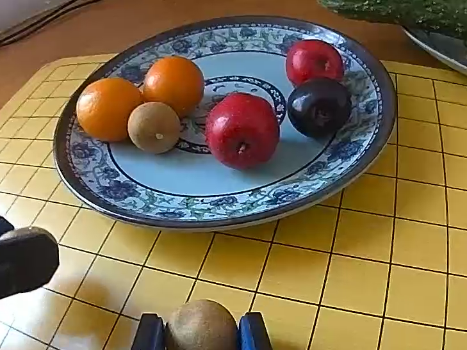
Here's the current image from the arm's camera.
For my lab report, what is the width of the red fruit near (243, 133)? Answer in a sentence.
Answer:
Width-wise, the red fruit near (243, 133) comes in at 30 millimeters.
The tan round fruit near (154, 124) less wide than 60 millimeters?
Answer:
yes
